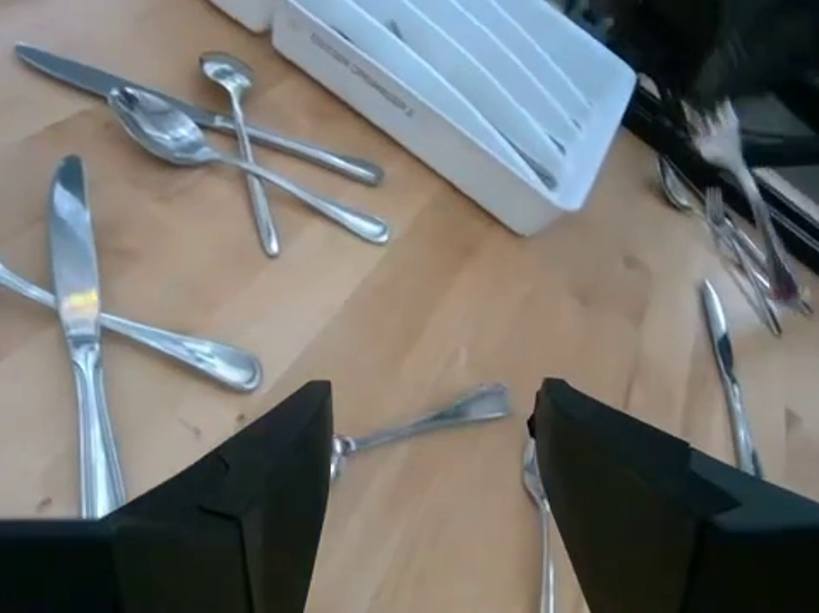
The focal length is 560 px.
Input: For the shortest reach from an image edge to the knife at x=74, y=324, should the arm enter from the left or right edge?
Output: left
Input: If the arm reached for the image centre instead of the fork at x=14, y=288, which way would it need to shift to reach the fork at x=14, y=288, right or left?
Output: left
